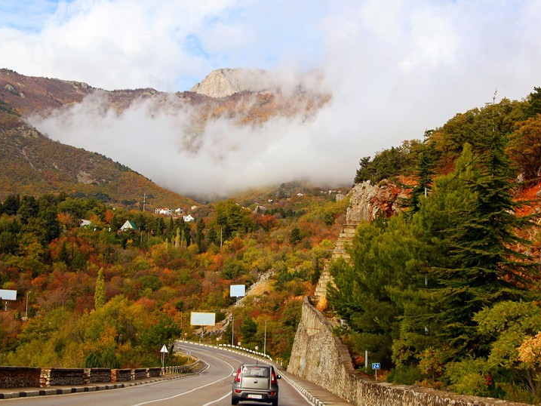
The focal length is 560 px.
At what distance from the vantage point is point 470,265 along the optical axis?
17.5 meters

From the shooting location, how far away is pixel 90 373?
25.6 m

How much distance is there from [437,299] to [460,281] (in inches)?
42.9

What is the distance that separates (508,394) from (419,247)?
7.50 meters

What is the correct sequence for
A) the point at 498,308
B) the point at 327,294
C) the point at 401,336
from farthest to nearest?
the point at 327,294 → the point at 401,336 → the point at 498,308

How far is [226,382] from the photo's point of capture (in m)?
37.5

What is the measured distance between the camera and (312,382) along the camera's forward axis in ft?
129

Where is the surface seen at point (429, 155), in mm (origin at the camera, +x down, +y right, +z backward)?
(-3094, 10446, -37194)

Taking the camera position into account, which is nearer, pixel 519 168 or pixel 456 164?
pixel 456 164

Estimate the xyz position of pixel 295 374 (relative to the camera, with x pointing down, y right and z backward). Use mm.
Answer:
(15974, 2313, -52465)

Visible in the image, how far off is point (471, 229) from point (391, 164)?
133 ft

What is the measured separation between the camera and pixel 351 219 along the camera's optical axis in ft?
198

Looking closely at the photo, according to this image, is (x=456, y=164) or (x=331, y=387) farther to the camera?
(x=331, y=387)

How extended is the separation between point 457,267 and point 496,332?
3.60 m

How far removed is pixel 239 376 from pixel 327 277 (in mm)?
39001

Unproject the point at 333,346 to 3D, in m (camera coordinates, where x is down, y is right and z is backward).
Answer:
(7.99, 3.54, -31.53)

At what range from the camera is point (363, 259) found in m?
29.5

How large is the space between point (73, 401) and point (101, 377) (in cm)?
1225

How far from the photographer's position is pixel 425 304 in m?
19.7

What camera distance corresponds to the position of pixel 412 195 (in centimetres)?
3299

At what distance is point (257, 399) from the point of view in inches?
757

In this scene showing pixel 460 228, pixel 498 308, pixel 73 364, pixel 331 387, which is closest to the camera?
pixel 498 308

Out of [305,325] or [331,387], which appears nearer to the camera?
[331,387]
